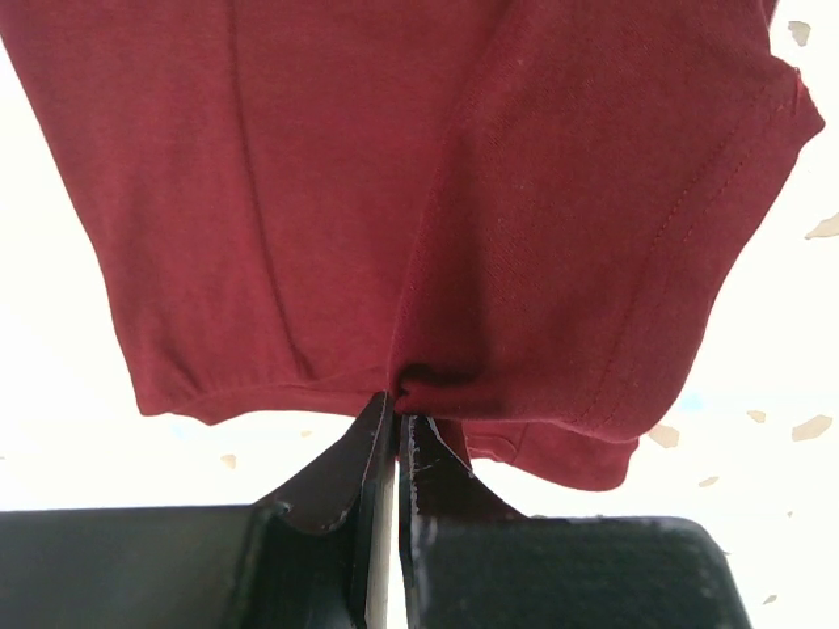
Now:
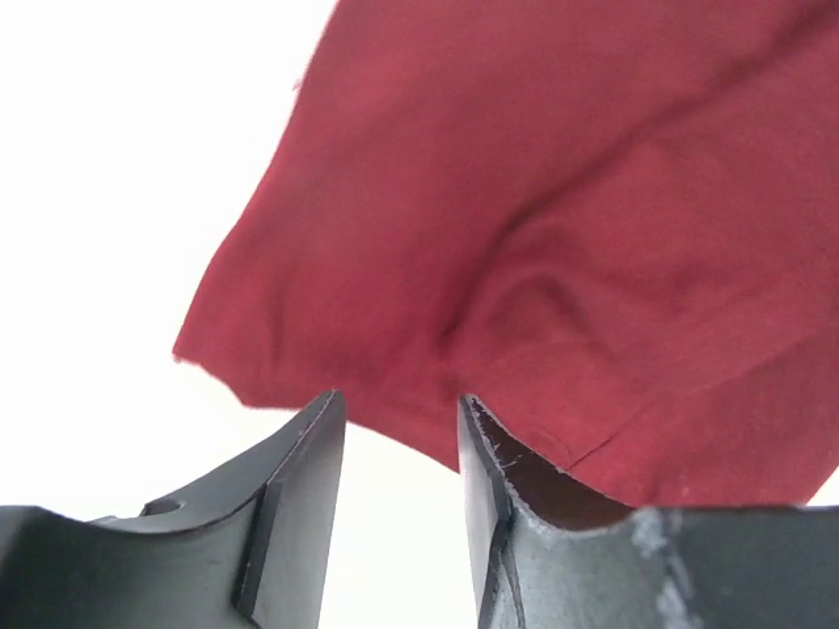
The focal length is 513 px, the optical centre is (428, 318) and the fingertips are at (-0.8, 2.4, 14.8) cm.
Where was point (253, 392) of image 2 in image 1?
[208, 414]
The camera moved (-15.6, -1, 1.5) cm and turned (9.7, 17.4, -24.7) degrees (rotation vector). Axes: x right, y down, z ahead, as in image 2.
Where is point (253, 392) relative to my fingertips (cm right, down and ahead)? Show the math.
Match in image 1: (208, 414)
Lens distortion: small
Corrected for the turn = (208, 414) rotated by (-9.7, -17.4, 24.7) degrees = (-69, 369)
Parallax in x = -69 - 253 = -322 px
Pixels from centre = -69 - 428 = -497 px
Depth = (focal length · move right - pixels from centre · move ahead) / parallax = (513 · (-15.6) - (-497) · 1.5) / (-322) = (-8002.8 - (-745.5)) / (-322) = -7257.3 / (-322) = 22.5 cm
Right of the camera = (x - centre x) · depth / focal length = (253 - 428) · 22.5 / 513 = -7.7 cm
Down from the camera = (y - centre y) · depth / focal length = (392 - 318) · 22.5 / 513 = 3.2 cm
From the fingertips = (right, down, depth) - fingertips = (-7.7, 3.2, 22.5) - (-0.8, 2.4, 14.8) = (-6.9, 0.8, 7.7) cm
Is that point where the fingertips would close? no
